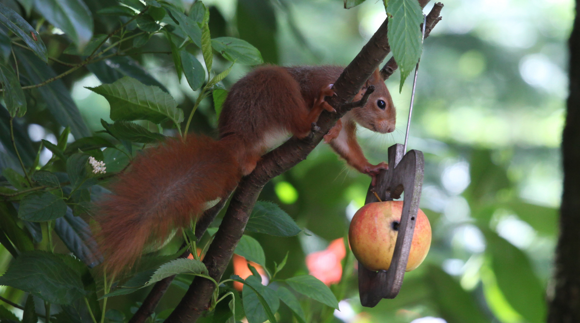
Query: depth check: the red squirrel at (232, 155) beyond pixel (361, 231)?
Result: Yes.
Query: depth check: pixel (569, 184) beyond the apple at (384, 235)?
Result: Yes.
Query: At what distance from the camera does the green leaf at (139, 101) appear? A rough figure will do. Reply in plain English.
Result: The distance between the lens and the green leaf at (139, 101) is 59 centimetres.
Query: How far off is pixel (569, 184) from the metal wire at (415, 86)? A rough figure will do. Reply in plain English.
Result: Measured in 3D, the distance from the metal wire at (415, 86) to pixel (569, 184) is 32 centimetres.
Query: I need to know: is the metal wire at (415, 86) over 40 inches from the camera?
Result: No.
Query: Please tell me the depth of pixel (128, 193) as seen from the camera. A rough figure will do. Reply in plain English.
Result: In this image, the depth of pixel (128, 193) is roughly 58 centimetres.
